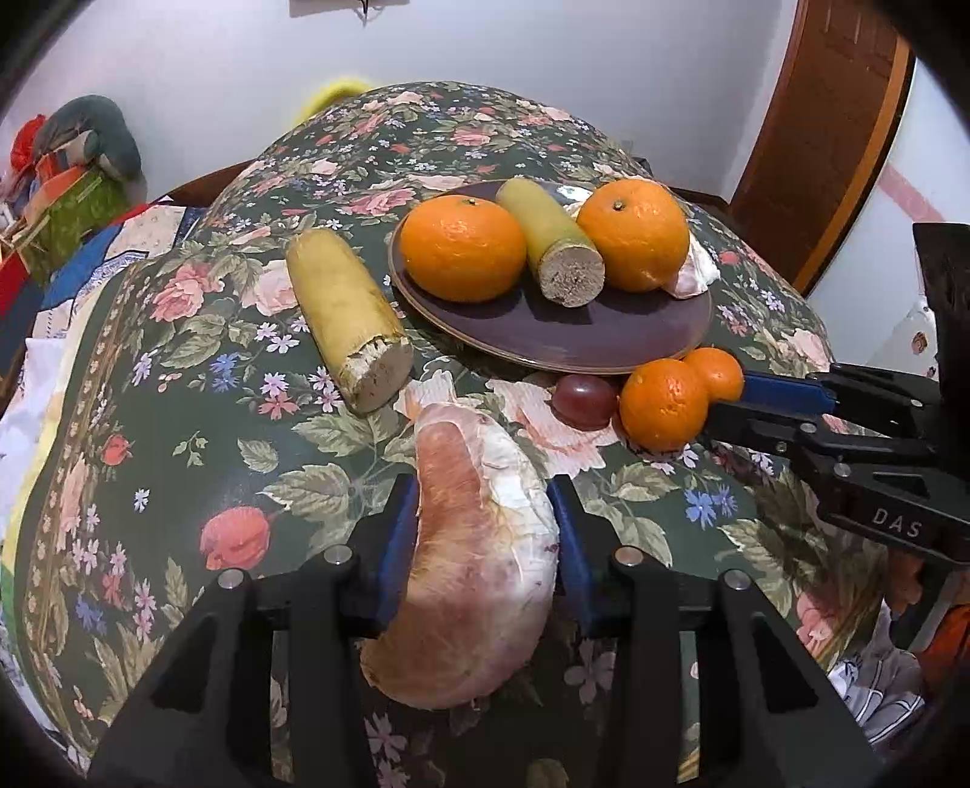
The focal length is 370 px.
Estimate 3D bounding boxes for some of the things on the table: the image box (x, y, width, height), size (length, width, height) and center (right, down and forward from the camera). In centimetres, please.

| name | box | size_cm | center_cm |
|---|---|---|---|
| red grape | [550, 374, 67, 57] | [2.5, 1.7, 1.9] | [3.9, 0.5, 14.6] |

